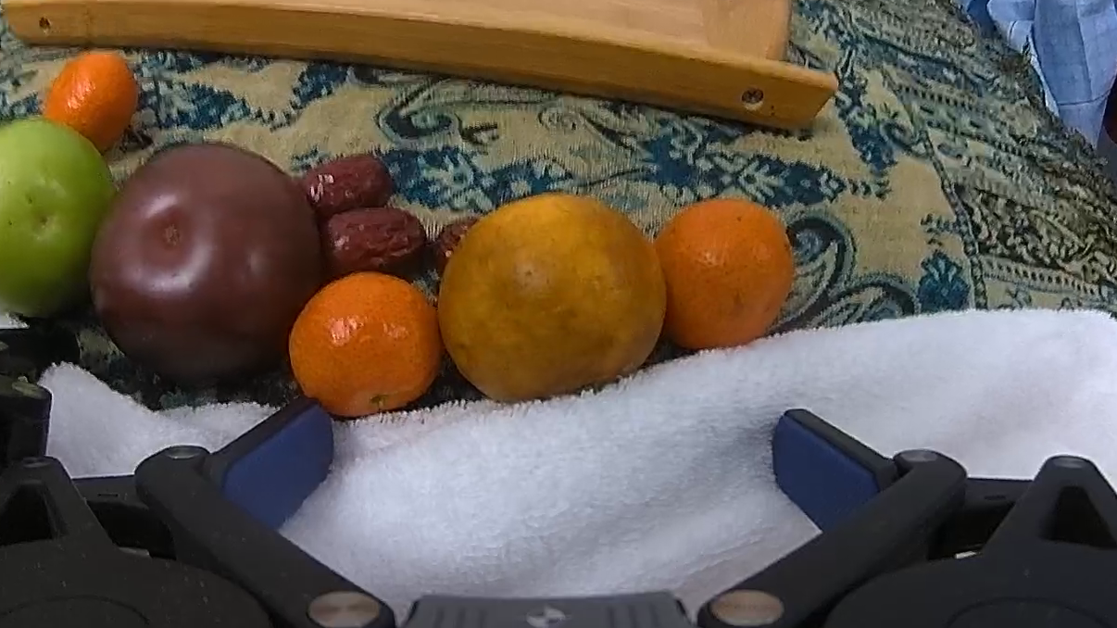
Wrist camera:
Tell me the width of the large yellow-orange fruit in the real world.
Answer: 2.0 inches
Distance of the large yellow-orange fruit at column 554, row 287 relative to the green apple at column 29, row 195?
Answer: 5.6 inches
